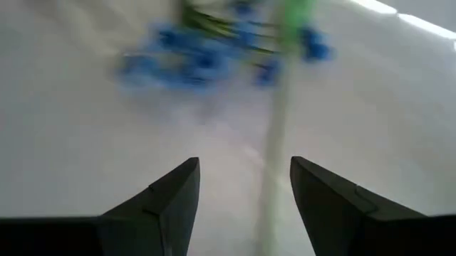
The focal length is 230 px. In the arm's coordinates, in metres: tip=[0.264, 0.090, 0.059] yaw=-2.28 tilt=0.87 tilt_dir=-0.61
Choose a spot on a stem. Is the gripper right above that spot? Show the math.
Stem: pixel (274, 177)
Going straight down, the gripper lands at: (252, 198)
Error right in the picture ≈ 0.018 m
Error up in the picture ≈ 0.016 m
Picture right, in the arm's axes = (cos(yaw), sin(yaw)) = (cos(-2.28), sin(-2.28)) = (-0.651, -0.759)
Picture up, in the arm's axes = (-sin(yaw), cos(yaw)) = (0.759, -0.651)
Move = error right · picture right + error up · picture up = 0.018 · (-0.651, -0.759) + 0.016 · (0.759, -0.651) = (0.000, -0.024) m
Target = tip + move = (0.264, 0.090) + (0.000, -0.024) = (0.264, 0.066) m
Distance to move = √(0.000² + (-0.024)²) = 0.024 m
Lined up (within 0.02 m)? 0.024 ≥ 0.02, so no
